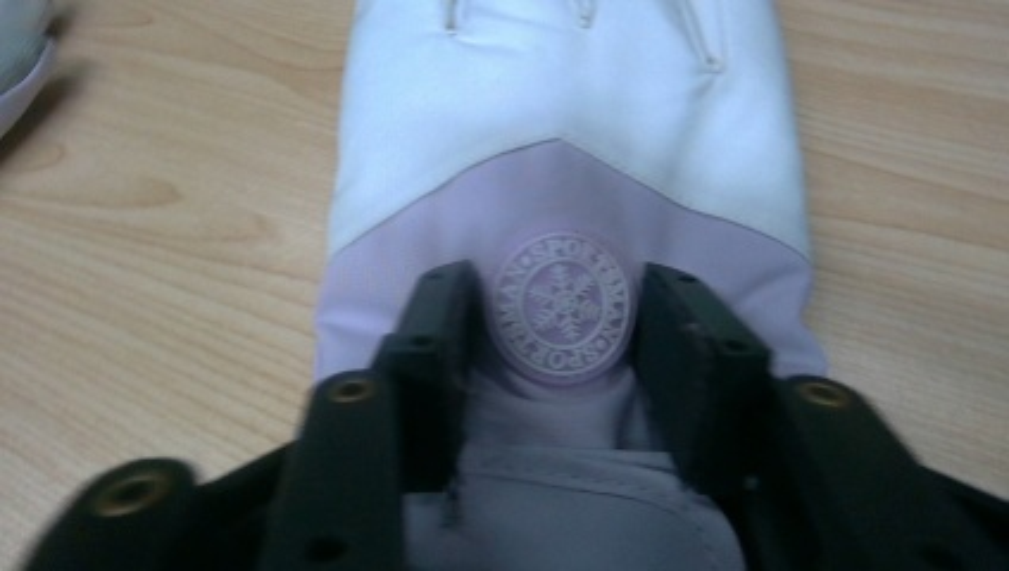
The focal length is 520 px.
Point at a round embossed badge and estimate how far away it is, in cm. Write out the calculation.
Location: (562, 289)
Edge pixels: (561, 234), (561, 381)
Size in pixels = 381 - 234 = 147 px
True size: about 2.6 cm
Depth = focal length * true size / size in pixels = 520 * 2.6 / 147 = 9.2 cm
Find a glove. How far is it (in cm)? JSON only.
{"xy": [27, 44], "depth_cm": 16.8}
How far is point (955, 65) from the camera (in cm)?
14.4
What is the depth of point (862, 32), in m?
0.153
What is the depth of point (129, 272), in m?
0.145
